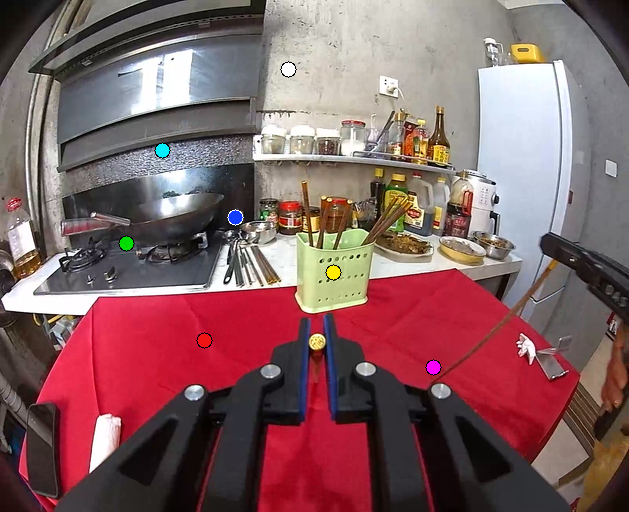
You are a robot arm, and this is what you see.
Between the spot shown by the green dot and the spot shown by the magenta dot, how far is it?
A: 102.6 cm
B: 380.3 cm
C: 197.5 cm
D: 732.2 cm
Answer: A
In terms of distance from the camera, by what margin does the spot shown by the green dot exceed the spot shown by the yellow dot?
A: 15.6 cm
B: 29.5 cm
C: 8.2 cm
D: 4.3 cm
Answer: B
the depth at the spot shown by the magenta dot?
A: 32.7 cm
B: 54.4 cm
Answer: A
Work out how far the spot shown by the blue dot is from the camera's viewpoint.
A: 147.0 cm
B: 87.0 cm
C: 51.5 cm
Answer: B
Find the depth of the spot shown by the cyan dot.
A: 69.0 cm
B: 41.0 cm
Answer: A
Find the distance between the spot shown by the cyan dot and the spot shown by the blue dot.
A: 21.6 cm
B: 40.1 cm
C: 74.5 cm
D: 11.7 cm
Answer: B
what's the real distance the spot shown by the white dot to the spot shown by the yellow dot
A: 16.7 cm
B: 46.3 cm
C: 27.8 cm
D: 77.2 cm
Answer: D
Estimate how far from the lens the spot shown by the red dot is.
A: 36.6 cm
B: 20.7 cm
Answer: A
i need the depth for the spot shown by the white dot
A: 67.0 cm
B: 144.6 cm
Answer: A
